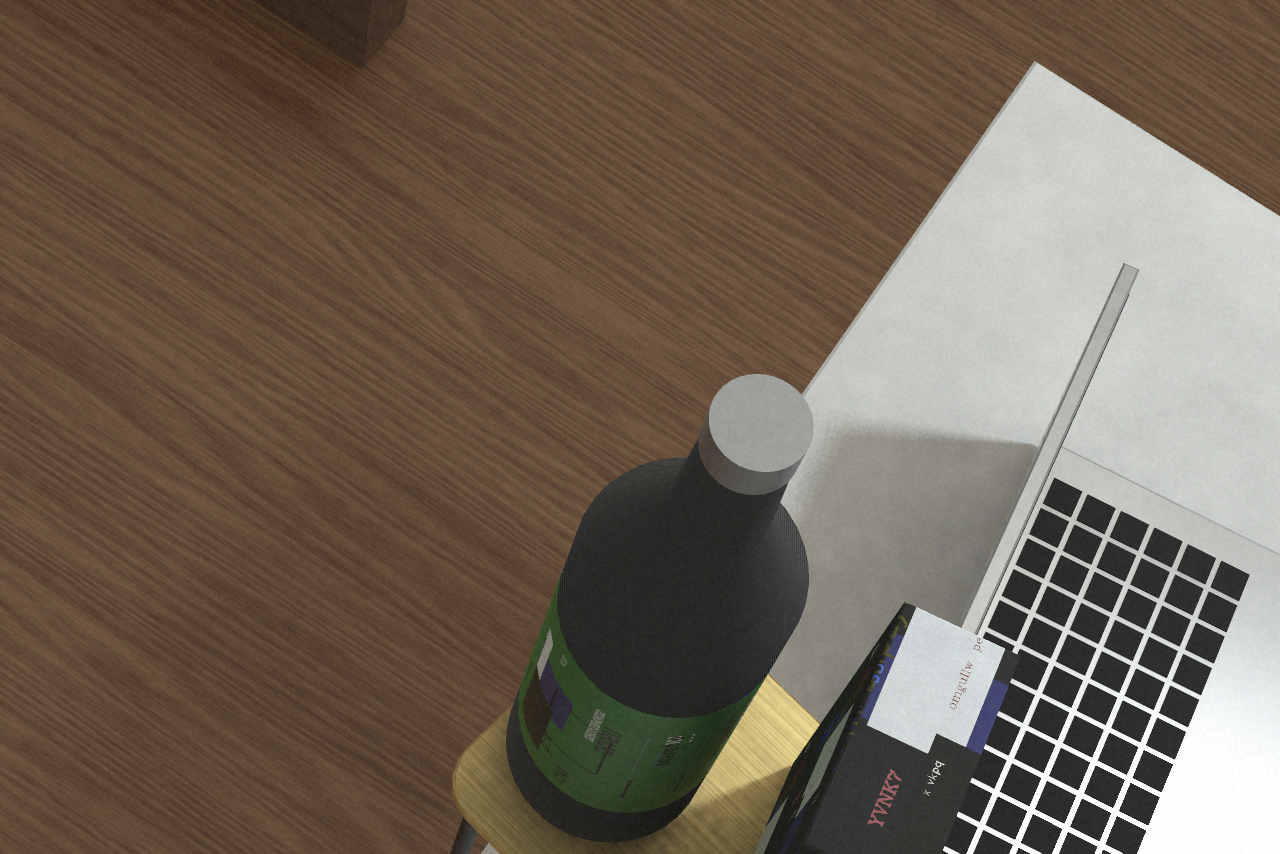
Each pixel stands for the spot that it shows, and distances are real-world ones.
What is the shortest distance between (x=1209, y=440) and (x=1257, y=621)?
4.18 inches

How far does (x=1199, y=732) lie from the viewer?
143.8 centimetres

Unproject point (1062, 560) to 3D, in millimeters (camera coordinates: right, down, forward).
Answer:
(214, 68, 1463)

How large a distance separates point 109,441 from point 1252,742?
1.25m

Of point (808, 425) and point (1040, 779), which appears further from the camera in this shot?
point (1040, 779)

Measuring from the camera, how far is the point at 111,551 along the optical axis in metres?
2.39

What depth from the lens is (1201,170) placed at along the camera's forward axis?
1.58 meters

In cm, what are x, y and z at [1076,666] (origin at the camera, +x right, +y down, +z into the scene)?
(21.8, 12.0, 144.1)

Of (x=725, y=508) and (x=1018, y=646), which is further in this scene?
(x=1018, y=646)

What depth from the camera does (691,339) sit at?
8.378ft

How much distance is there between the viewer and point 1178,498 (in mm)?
1502

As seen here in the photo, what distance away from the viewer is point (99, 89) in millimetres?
2562

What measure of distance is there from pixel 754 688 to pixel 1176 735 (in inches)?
21.75

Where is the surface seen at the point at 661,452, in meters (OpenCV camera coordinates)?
(0.019, 0.022, 2.505)

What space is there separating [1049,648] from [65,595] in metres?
1.15

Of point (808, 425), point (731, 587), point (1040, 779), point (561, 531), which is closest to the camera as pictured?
point (808, 425)

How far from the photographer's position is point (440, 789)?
2354mm

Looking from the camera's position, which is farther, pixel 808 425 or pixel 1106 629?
pixel 1106 629

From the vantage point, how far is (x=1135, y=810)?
1.42m

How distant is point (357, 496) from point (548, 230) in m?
0.31

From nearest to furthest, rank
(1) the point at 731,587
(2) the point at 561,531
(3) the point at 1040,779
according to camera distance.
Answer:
1. (1) the point at 731,587
2. (3) the point at 1040,779
3. (2) the point at 561,531

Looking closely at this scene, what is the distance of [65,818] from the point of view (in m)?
2.30

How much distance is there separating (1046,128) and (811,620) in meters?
0.33
